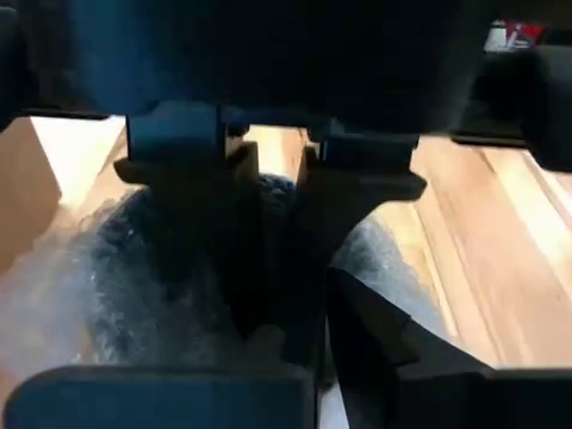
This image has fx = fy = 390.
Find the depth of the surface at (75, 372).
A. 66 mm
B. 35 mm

B

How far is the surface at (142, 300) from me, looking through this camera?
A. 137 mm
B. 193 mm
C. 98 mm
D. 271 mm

C

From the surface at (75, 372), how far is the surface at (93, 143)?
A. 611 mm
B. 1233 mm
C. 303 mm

C

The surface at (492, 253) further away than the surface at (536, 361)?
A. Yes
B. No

A

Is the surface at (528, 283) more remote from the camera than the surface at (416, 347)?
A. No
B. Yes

B

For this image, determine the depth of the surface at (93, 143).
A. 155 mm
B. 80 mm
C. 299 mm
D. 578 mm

C

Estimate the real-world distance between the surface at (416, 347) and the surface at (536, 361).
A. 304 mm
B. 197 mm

B

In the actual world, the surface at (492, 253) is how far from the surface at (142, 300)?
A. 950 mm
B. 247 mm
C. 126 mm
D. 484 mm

B

